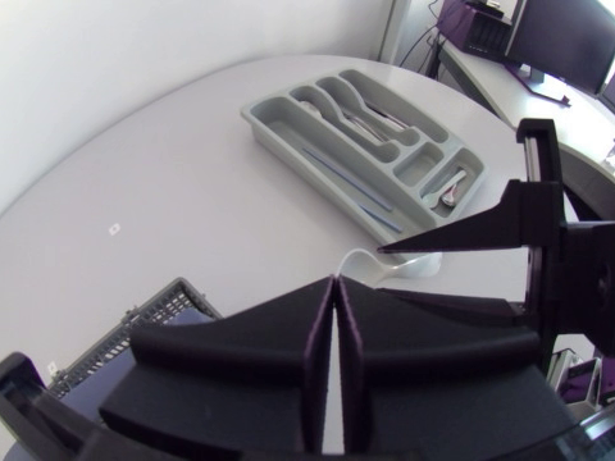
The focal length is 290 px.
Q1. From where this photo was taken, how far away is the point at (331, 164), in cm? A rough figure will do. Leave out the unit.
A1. 45

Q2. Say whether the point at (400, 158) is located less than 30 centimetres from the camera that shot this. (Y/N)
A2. N

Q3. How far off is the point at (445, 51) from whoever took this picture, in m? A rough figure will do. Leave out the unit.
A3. 0.91

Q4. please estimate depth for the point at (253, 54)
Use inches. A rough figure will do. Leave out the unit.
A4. 26

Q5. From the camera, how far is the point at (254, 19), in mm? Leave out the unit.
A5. 585

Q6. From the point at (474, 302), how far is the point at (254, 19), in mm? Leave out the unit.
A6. 765

